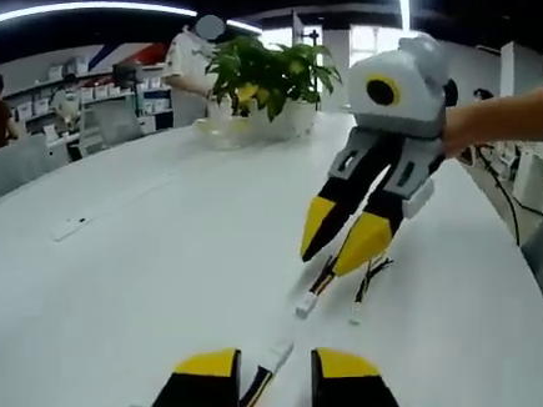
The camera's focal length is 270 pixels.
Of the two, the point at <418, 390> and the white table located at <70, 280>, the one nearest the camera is the point at <418, 390>.
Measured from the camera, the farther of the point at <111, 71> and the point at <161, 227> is the point at <111, 71>.
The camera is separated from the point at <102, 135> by 1698 mm.
